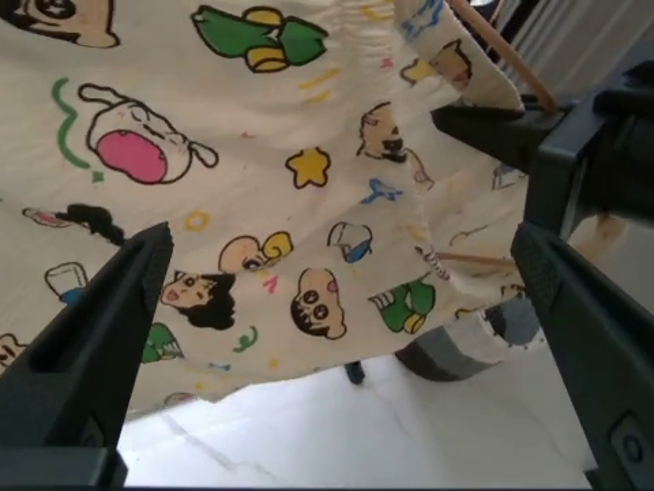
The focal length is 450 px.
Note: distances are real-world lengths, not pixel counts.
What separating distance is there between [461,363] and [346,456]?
1.043 feet

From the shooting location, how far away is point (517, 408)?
3.747ft

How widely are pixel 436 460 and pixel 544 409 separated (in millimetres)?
354

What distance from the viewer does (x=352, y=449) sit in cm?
96.1

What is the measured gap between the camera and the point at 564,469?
3.582ft

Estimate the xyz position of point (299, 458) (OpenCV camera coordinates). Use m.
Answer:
(-0.059, 0.442, 0.916)

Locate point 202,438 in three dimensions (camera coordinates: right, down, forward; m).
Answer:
(-0.250, 0.387, 0.874)

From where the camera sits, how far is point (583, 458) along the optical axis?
3.671ft

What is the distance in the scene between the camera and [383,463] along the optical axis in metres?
0.968

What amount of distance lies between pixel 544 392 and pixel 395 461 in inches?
18.91

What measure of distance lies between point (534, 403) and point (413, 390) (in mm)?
342

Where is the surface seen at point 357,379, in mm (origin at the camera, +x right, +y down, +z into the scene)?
(69, 310, 1029)

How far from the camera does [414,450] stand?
1.003 meters

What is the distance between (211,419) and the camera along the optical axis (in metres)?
0.896

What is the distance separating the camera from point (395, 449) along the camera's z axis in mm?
991

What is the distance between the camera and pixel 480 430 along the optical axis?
1.079 m

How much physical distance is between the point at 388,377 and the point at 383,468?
20.1 cm
